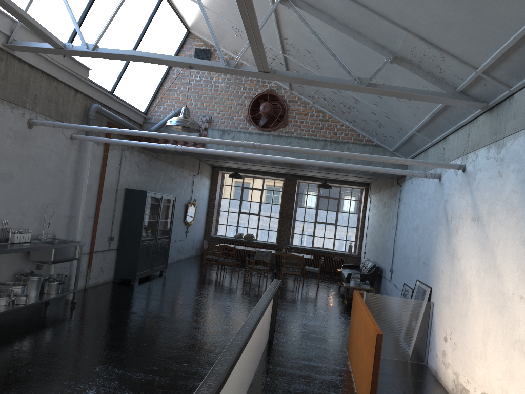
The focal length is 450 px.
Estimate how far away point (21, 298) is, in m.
6.875
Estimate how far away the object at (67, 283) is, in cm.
824.8
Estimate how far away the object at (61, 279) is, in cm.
826.6
